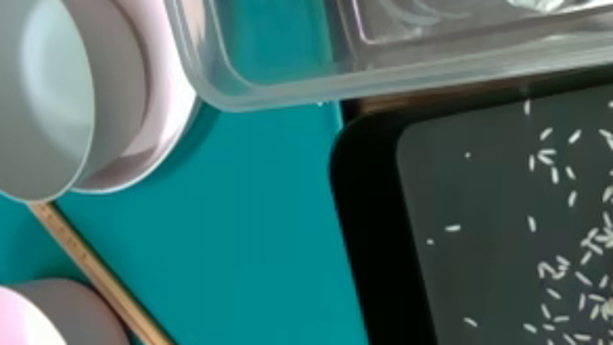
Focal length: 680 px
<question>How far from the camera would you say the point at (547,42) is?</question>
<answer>About 169 mm</answer>
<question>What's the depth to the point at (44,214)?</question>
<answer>About 422 mm</answer>
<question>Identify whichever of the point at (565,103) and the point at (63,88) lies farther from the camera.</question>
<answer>The point at (63,88)</answer>
